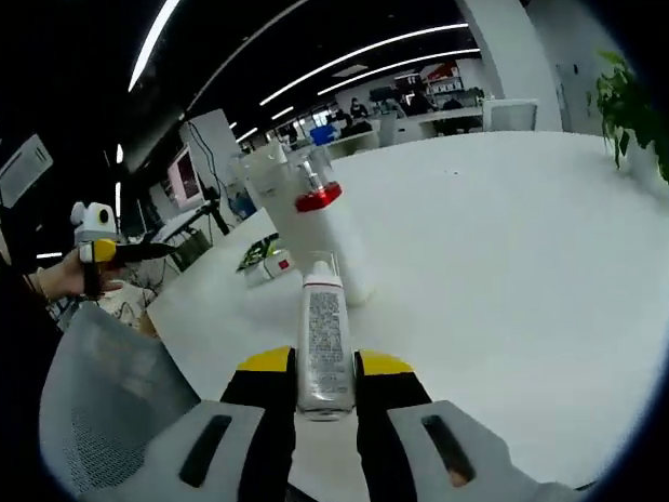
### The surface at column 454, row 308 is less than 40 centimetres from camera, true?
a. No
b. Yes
b

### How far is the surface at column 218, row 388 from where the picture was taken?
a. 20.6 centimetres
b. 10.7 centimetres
a

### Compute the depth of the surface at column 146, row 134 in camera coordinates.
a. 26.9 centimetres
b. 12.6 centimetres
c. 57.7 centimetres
c

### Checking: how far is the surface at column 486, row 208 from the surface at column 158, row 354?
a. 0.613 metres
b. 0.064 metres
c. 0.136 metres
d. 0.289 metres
a

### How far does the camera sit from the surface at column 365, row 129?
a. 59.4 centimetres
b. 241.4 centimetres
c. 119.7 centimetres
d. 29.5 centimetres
b

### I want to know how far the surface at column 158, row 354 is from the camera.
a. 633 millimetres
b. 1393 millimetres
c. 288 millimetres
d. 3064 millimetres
c

